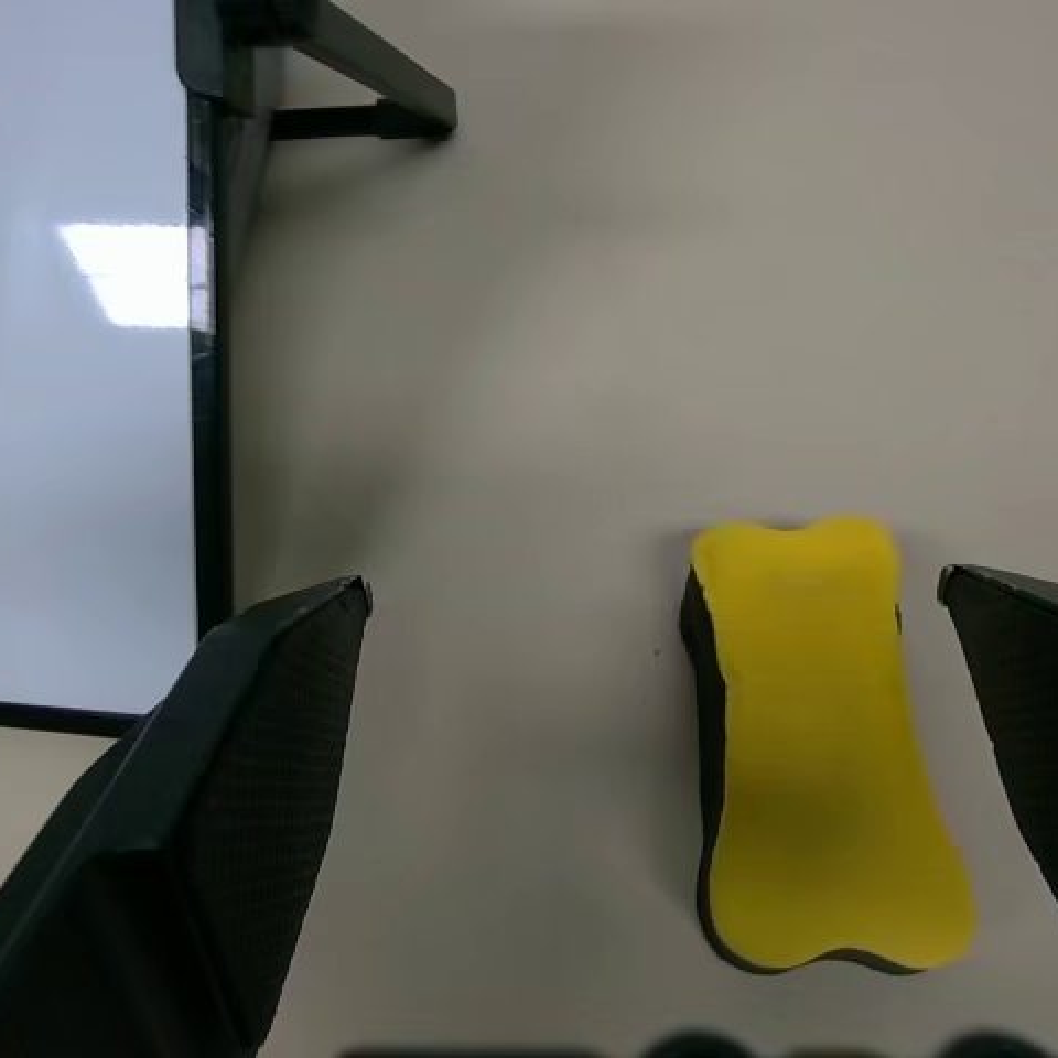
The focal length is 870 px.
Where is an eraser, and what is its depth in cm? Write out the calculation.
Location: (818, 739)
Opposite edges: (812, 524), (839, 960)
Size in the image = √((839 - 812)² + (960 - 524)²) = 437 px
Physical size ≈ 7.1 cm
Distance = focal length × physical size / size in the image = 870 × 7.1 / 437 = 14.1 cm
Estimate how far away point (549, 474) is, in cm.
17.5
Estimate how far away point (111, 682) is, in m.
0.148
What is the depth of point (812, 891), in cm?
13.5
